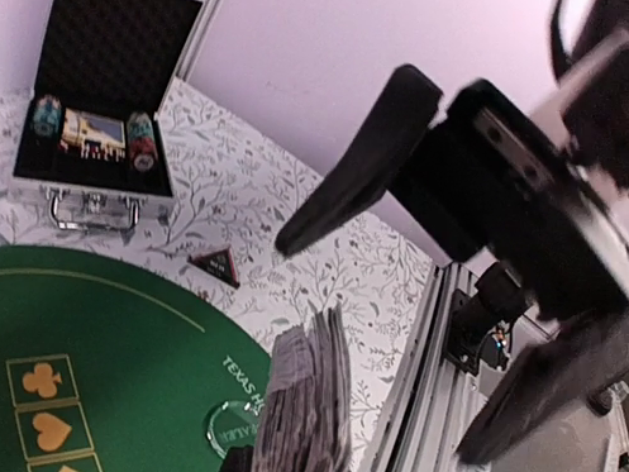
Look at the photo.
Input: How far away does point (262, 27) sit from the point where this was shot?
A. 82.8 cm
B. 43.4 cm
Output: A
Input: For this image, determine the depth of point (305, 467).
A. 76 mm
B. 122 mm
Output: A
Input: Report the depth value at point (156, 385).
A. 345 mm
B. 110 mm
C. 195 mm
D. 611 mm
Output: A
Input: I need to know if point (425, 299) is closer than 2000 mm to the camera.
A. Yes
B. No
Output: A
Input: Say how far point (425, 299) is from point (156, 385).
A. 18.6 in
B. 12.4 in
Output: A
